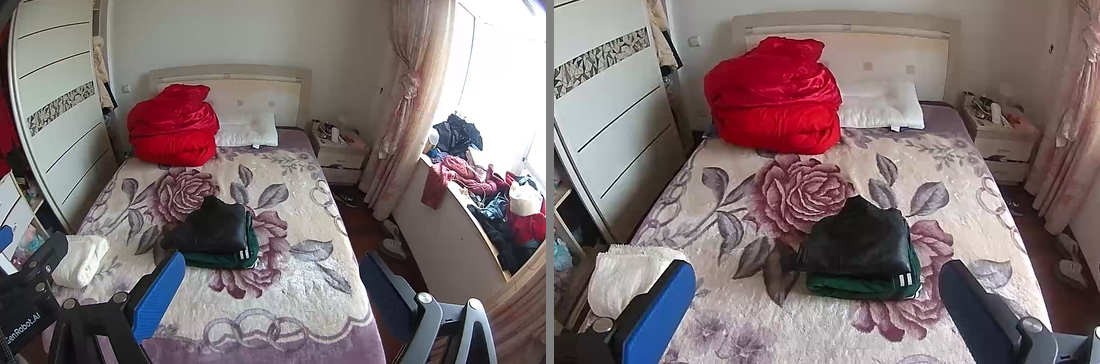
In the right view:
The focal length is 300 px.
The real-world distance between the green garment at (864, 281) and the white fluffy garment at (627, 274) is approximately 65.2cm.
Measured from the camera, the green garment at (864, 281) is 70.3cm away.
The Euclidean distance from the pillow at (883, 104) to the red quilt at (772, 109) measures 62.4cm.
Depth comparison of the red quilt at (772, 109) and the black garment at (859, 240): the farther is the red quilt.
The depth of the pillow at (883, 104) is 150.7cm.
